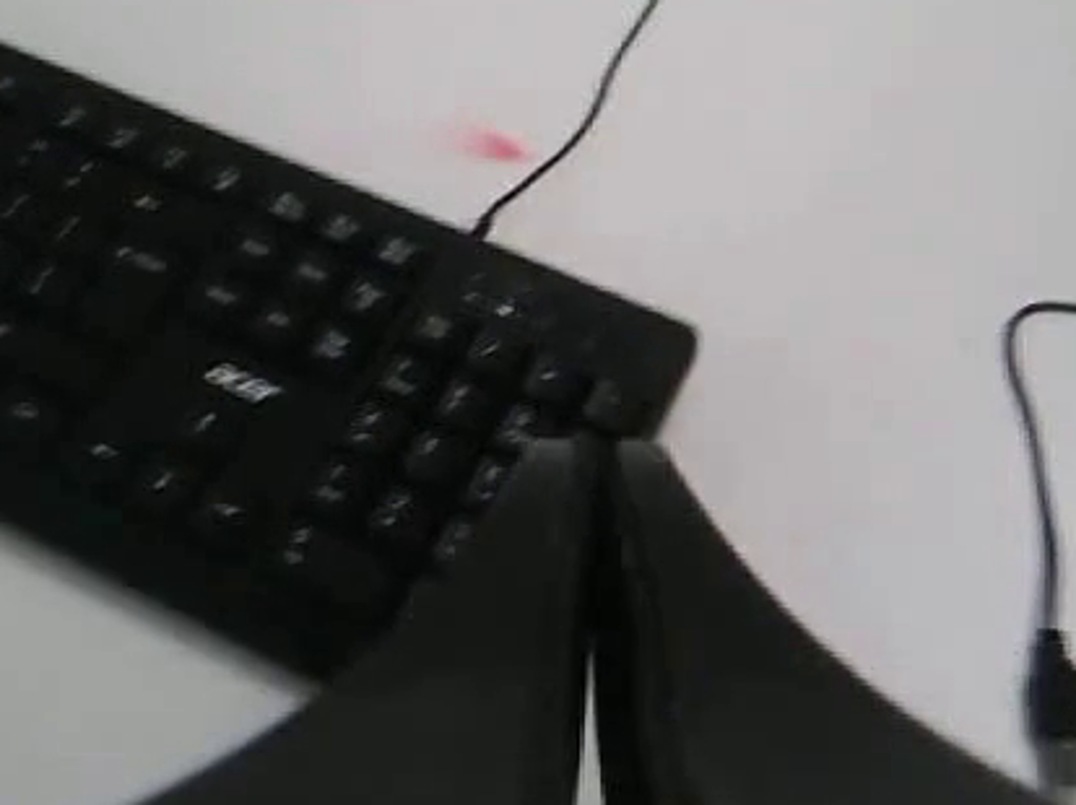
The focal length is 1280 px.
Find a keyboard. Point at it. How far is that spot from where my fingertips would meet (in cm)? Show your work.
Where the fingertips would meet: pixel (594, 603), depth ≈ 12.0 cm
Keyboard: pixel (167, 349), depth ≈ 37.3 cm
Forward = object depth - fingertip depth = 37.3 - 12.0 = 25.3 cm
Right of the fingertips ≈ -12.1 cm
Down from the fingertips ≈ -0.3 cm
Distance = √(forward² + right² + down²) = √(25.3² + (-12.1)² + (-0.3)²) = 28.0 cm
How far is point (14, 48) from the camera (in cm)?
47.0
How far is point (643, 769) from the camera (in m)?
0.069
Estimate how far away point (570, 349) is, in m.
0.383
